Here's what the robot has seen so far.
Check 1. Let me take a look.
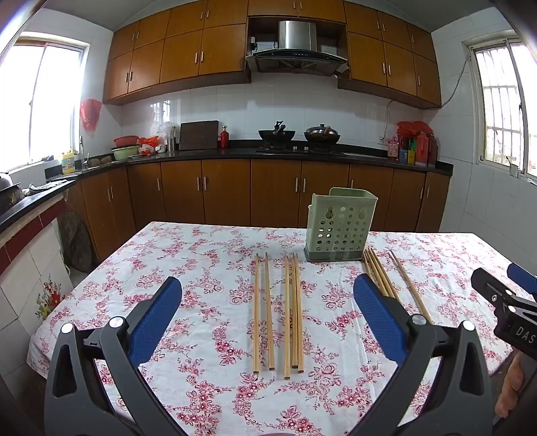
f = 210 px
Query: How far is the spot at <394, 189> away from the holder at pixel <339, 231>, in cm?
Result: About 147.7 centimetres, straight-line.
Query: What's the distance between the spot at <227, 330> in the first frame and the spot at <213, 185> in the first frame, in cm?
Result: It's about 142.3 centimetres.
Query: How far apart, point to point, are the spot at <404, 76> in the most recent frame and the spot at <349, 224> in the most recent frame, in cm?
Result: 201.3 centimetres or so.
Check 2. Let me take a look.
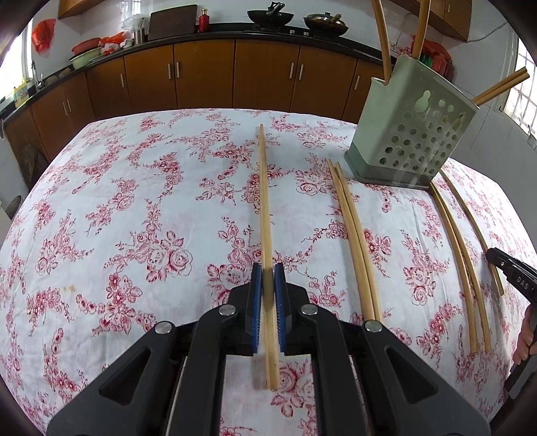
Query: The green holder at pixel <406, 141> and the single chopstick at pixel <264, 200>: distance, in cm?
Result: I get 15.6 centimetres.
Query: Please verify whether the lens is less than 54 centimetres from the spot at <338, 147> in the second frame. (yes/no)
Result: Yes.
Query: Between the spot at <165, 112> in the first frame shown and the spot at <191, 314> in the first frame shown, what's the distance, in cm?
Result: Straight line: 230.8 centimetres.
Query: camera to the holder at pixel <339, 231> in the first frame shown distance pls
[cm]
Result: The holder at pixel <339, 231> in the first frame shown sits about 39.1 centimetres away.
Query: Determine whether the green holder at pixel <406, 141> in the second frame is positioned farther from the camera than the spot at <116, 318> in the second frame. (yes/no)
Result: Yes.
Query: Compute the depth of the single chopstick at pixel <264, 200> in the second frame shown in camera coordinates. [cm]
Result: That's 16.2 centimetres.
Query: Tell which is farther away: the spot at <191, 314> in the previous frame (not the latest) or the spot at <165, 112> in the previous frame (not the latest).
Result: The spot at <165, 112> in the previous frame (not the latest), I'd say.
